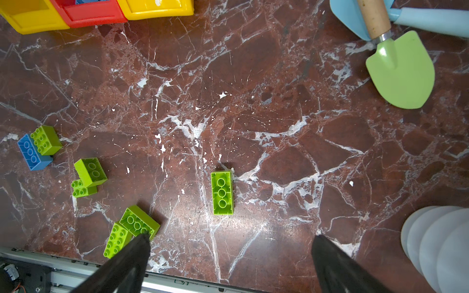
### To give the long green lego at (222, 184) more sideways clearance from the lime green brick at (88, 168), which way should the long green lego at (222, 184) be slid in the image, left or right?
right

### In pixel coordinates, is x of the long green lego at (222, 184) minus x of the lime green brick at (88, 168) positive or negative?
positive

